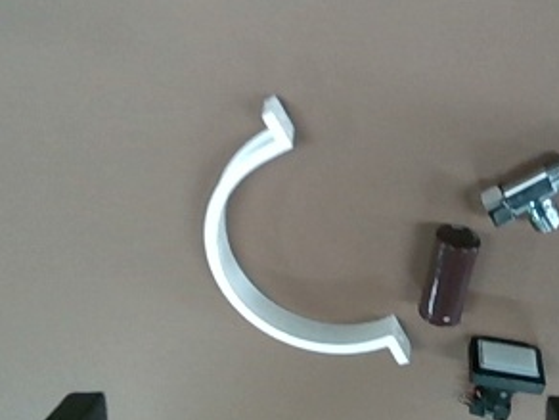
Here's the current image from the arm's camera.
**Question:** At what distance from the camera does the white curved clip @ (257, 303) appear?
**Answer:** 0.511 meters

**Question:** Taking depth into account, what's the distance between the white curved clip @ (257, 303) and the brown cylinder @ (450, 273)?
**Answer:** 0.133 meters

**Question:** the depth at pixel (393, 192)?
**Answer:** 0.472 meters

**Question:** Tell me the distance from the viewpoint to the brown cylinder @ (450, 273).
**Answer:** 0.464 meters

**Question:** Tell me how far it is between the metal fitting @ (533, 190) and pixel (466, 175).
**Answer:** 0.043 meters

